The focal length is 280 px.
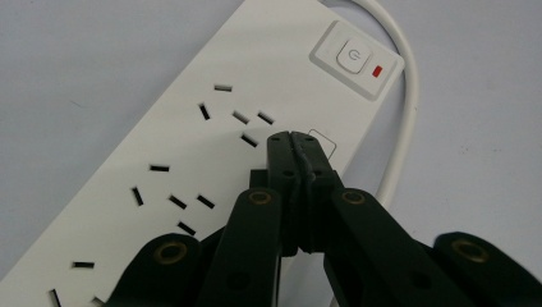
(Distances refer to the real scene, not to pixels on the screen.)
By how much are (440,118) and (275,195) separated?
0.458 feet

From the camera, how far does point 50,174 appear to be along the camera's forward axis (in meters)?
0.128

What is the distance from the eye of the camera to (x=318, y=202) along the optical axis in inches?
3.08

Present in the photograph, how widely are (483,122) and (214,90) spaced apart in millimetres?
163

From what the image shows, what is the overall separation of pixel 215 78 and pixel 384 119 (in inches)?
3.83

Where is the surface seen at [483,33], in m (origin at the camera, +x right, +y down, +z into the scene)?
(0.144, -0.081, 0.186)

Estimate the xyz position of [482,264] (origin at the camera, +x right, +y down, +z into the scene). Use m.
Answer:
(0.043, 0.022, 0.055)

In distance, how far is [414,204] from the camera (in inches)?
5.95

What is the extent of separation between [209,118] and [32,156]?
0.087 m

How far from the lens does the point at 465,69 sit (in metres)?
0.177

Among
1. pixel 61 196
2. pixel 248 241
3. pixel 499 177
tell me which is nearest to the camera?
pixel 248 241

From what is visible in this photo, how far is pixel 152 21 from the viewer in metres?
0.153

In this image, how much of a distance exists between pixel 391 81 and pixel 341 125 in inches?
1.46

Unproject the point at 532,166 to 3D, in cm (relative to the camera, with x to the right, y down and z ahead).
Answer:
(15.9, 0.8, 16.7)

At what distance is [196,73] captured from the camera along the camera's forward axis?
12.5 cm

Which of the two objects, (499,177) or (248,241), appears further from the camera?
(499,177)

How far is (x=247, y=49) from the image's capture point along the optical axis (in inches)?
5.15

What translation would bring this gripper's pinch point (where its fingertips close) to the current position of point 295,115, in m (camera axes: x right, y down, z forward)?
(0.001, -0.019, 0.015)

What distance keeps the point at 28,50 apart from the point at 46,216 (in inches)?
3.35

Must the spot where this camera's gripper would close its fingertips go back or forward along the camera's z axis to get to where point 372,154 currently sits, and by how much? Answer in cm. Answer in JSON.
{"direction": "forward", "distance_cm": 4.2}

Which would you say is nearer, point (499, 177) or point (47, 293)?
point (47, 293)

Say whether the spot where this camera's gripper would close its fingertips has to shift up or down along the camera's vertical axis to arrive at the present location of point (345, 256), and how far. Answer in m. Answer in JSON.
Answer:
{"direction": "down", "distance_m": 0.023}

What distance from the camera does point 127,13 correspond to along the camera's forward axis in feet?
0.498

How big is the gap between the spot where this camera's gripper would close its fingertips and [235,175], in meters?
0.026

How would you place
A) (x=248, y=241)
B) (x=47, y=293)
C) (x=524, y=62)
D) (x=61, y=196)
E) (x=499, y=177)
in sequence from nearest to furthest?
(x=248, y=241)
(x=47, y=293)
(x=61, y=196)
(x=499, y=177)
(x=524, y=62)

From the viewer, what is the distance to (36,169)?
0.128m

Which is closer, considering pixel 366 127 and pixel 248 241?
pixel 248 241
